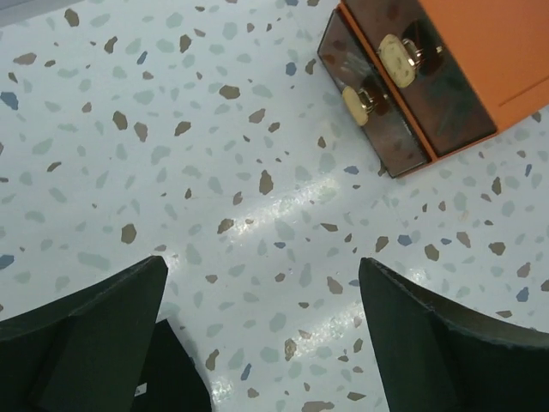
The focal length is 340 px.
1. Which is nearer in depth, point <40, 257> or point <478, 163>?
The nearer one is point <40, 257>.
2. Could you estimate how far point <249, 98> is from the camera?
I'd say 34.8 centimetres.
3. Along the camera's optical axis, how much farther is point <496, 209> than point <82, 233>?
by 5.7 centimetres
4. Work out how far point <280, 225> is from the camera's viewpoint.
Close to 33.5 centimetres.
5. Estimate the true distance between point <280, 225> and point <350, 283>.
Roughly 9.1 centimetres.
